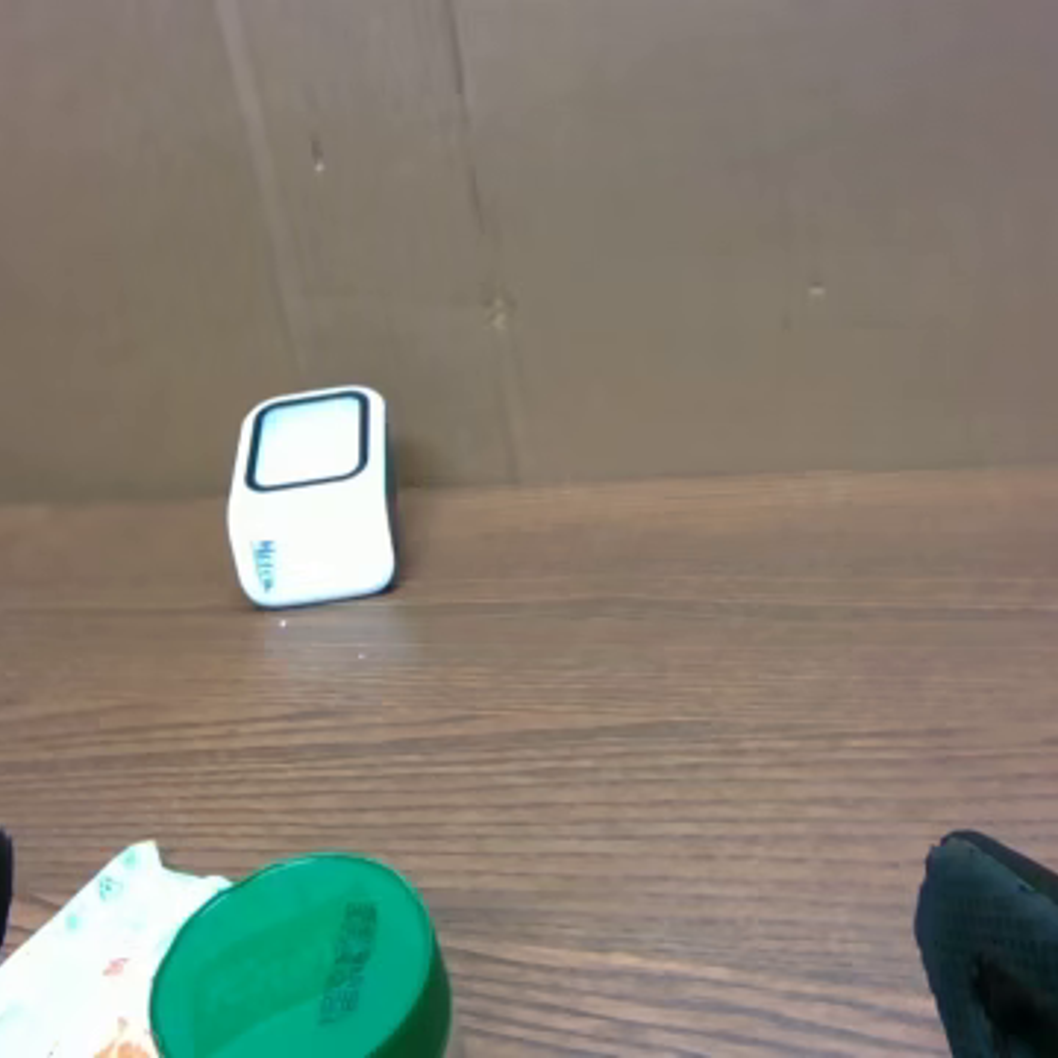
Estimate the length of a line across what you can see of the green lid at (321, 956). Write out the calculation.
Real size ≈ 6.5 cm
Opposite edges: (166, 956), (439, 956)
Size in the image = 439 - 166 = 273 px
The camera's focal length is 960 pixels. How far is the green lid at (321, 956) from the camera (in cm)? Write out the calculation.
Depth = focal length * real size / size in the image = 960 * 6.5 / 273 = 22.9 cm
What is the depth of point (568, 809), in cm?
36.4
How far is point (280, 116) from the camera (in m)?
0.592
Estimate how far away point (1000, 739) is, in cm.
36.1
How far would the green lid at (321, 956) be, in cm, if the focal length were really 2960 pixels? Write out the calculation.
Depth = focal length * real size / size in the image = 2960 * 6.5 / 273 = 70.5 cm
